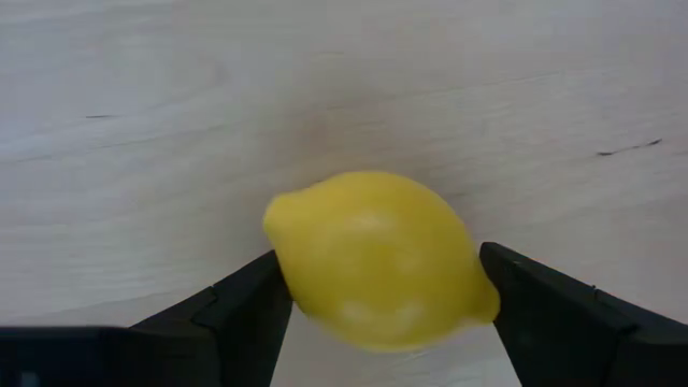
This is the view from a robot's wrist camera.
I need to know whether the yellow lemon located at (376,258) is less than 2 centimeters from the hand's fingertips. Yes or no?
No
